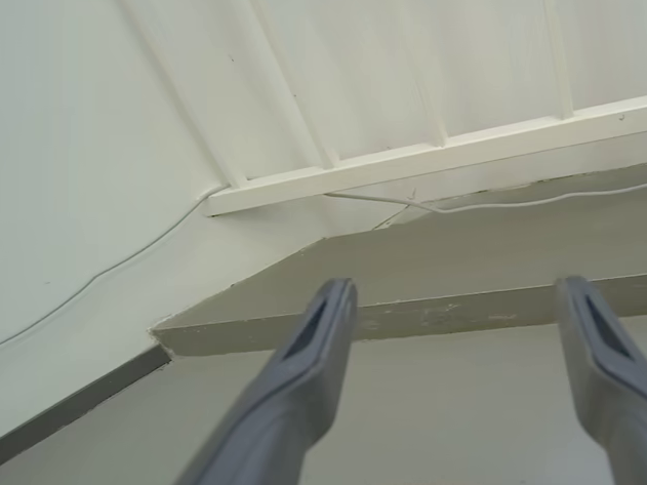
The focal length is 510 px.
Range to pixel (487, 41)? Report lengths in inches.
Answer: Looks like 33.7in.
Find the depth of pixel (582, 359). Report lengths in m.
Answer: Close to 0.080m.
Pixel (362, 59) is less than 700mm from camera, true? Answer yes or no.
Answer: no
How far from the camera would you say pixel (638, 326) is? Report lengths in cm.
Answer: Roughly 60.7cm.
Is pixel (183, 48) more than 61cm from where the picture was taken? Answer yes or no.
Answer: yes
